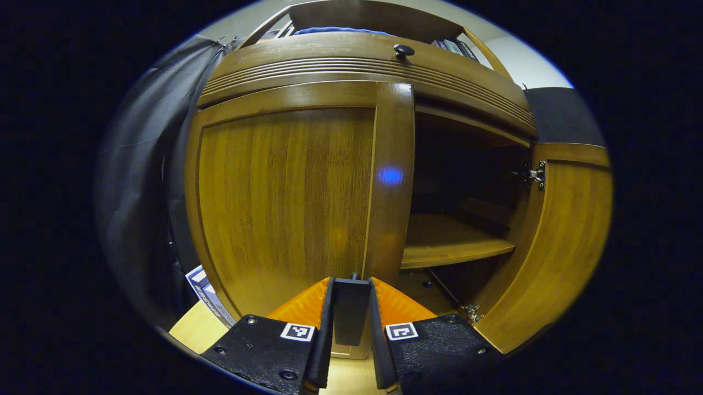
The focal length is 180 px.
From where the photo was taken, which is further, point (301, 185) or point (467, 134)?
point (467, 134)

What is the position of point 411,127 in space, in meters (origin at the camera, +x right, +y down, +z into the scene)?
(0.049, -0.067, 0.126)

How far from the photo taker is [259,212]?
158 millimetres

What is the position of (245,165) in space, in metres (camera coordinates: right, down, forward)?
(-0.106, -0.038, 0.149)

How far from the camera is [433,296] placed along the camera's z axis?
435 millimetres

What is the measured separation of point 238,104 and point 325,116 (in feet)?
0.336

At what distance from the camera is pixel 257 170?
150mm

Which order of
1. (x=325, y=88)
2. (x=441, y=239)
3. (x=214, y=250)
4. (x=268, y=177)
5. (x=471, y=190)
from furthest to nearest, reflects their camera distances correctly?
(x=471, y=190) → (x=441, y=239) → (x=214, y=250) → (x=268, y=177) → (x=325, y=88)

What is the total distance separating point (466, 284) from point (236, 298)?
1.699 feet

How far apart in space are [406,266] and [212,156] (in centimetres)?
27.5

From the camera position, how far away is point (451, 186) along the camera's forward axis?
45.2 centimetres

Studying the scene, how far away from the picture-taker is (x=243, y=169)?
15.0 cm

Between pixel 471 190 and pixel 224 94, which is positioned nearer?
pixel 224 94

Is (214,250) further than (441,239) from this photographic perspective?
No

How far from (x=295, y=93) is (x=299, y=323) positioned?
0.196 metres

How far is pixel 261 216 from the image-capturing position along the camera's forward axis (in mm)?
159

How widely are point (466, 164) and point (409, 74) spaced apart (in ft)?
1.132

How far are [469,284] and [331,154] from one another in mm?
472

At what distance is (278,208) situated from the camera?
0.510 feet

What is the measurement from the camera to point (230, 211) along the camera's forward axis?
6.32 inches

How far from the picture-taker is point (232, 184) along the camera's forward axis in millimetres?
154

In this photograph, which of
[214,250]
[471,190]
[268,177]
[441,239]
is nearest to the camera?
[268,177]

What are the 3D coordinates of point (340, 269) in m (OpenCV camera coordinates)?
(-0.012, 0.079, 0.163)
